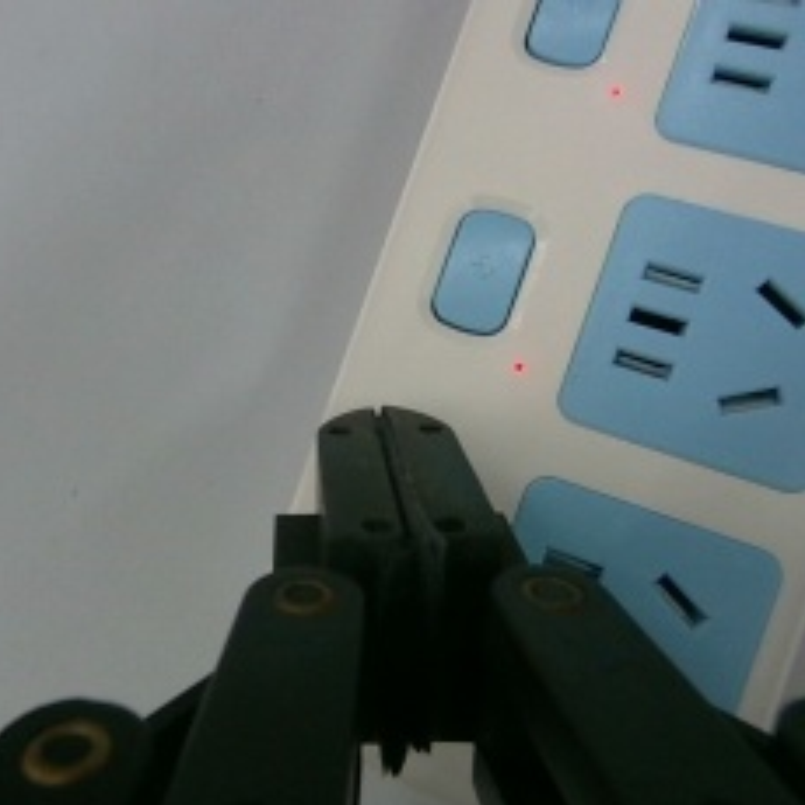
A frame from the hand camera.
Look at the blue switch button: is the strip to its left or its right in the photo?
right
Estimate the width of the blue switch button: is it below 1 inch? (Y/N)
Y
